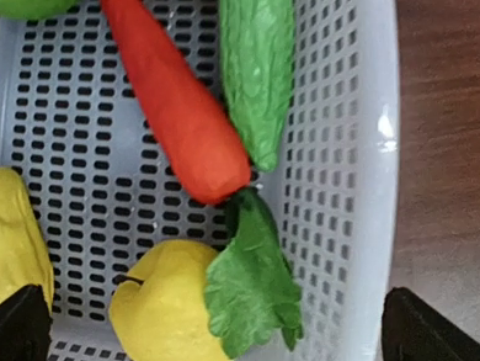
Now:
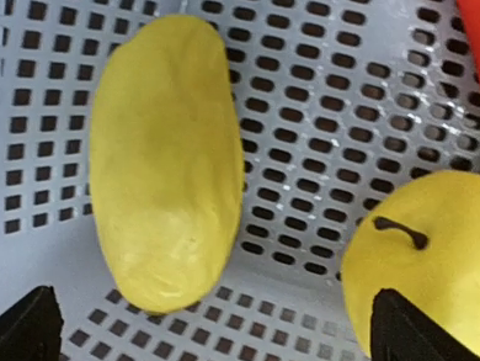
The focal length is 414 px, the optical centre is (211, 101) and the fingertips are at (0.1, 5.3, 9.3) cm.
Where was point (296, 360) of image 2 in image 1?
out of view
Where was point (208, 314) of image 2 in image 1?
[50, 359]
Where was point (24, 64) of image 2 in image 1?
out of view
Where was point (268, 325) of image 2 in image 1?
out of view
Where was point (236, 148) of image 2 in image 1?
[39, 249]
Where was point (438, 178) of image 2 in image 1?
[160, 245]
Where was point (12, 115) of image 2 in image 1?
out of view
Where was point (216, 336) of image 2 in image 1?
out of view
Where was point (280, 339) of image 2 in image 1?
out of view
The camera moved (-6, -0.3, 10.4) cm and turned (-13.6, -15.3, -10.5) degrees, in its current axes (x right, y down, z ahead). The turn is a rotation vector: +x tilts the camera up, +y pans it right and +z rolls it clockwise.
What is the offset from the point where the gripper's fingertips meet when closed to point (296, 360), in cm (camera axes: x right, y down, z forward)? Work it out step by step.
Match in image 1: out of view, so can't triangulate
Depth ~ 14.6 cm
Right of the camera ~ 3.5 cm
Down from the camera ~ 10.7 cm
From the fingertips = (right, down, depth) - fingertips = (3.5, 10.7, 14.6) - (0.1, 5.3, 9.3) = (3.4, 5.4, 5.3) cm
Between the fingers? no
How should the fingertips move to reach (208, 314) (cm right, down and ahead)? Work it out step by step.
Match in image 1: (50, 359)
Lens distortion: too large to triangulate
Depth ~ 16.4 cm
Right of the camera ~ -0.1 cm
Down from the camera ~ 9.3 cm
From the fingertips = (right, down, depth) - fingertips = (-0.1, 9.3, 16.4) - (0.1, 5.3, 9.3) = (-0.2, 4.0, 7.1) cm
Between the fingers? no
